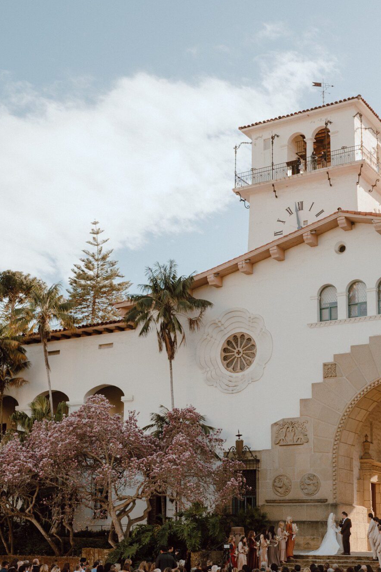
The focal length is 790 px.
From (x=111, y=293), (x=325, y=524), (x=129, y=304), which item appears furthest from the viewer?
(x=111, y=293)

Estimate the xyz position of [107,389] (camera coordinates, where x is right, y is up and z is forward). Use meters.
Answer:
(-3.59, -4.46, 33.84)

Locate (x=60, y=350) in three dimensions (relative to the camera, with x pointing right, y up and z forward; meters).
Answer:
(-5.51, -2.74, 33.35)

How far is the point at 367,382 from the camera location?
83.2 feet

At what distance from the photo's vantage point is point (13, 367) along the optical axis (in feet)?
110

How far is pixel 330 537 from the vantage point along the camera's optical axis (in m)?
24.0

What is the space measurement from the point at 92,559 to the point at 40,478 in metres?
3.15

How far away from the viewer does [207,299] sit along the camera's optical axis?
29972 millimetres

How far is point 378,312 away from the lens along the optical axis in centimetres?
2600

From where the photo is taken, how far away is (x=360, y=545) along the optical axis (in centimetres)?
2653

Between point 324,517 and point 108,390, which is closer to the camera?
point 324,517

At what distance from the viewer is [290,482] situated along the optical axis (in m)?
25.8

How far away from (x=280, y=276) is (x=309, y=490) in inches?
303

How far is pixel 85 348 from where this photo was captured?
32.6m

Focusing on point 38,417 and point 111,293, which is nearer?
point 38,417

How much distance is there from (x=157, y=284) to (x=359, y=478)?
985cm

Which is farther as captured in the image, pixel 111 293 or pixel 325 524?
pixel 111 293

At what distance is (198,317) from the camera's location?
97.3 ft

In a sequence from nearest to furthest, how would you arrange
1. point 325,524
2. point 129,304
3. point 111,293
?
1. point 325,524
2. point 129,304
3. point 111,293

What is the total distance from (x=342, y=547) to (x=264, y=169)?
20.5m

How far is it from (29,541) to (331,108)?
23.9 metres

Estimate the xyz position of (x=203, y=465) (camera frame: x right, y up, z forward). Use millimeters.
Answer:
(420, -5899, 25632)

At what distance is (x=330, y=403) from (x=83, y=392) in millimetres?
10950
